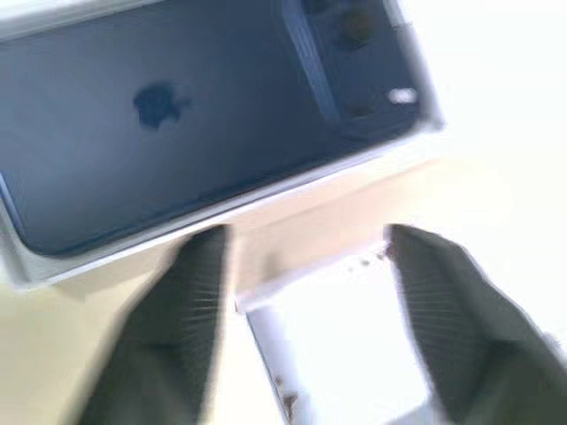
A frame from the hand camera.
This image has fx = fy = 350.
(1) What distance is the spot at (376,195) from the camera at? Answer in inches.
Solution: Roughly 6.8 inches.
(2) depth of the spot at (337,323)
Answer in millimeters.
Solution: Roughly 158 millimeters.
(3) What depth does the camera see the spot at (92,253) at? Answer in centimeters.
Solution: Roughly 13.7 centimeters.
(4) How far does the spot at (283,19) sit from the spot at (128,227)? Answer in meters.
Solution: Roughly 0.114 meters.
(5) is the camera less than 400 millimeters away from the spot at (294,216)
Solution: Yes.
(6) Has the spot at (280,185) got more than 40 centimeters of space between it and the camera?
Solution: No.
